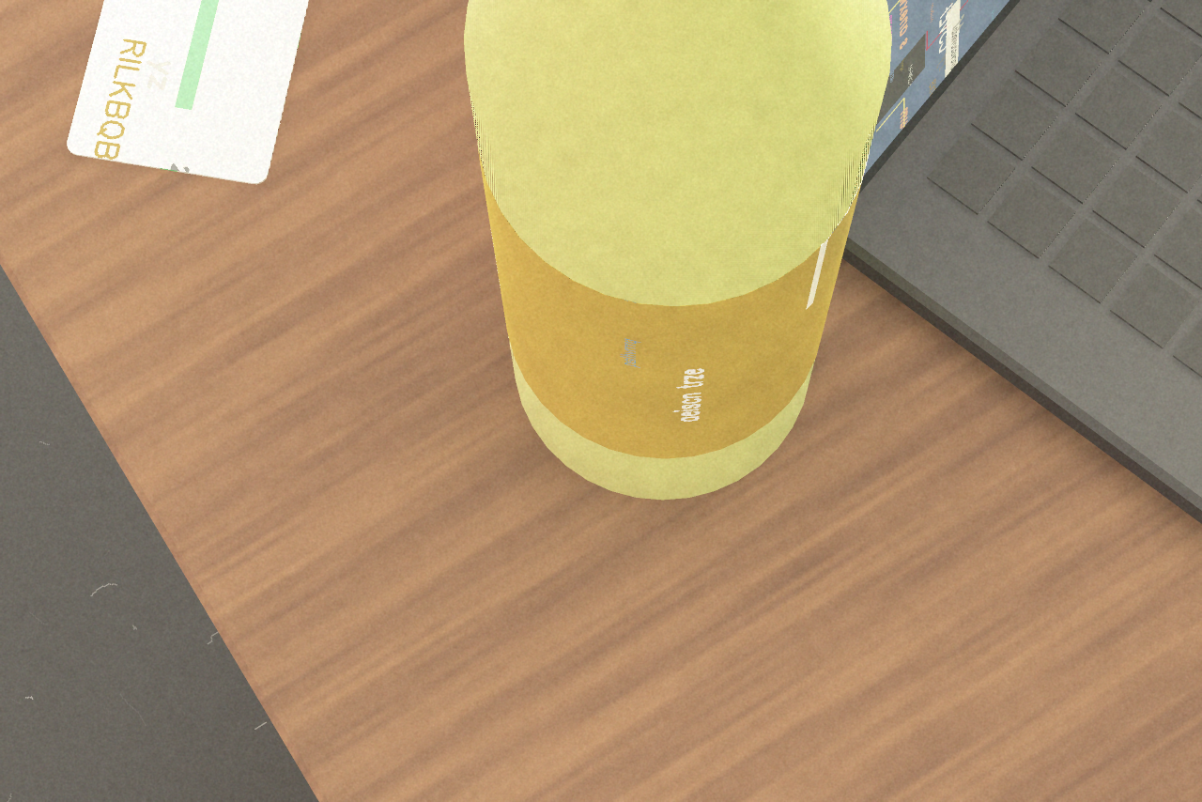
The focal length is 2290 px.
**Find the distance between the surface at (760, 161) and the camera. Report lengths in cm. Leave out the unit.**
38.6

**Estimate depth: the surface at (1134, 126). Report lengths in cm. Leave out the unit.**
58.7

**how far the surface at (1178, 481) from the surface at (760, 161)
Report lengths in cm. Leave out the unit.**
21.8

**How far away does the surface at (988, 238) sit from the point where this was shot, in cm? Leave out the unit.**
58.0

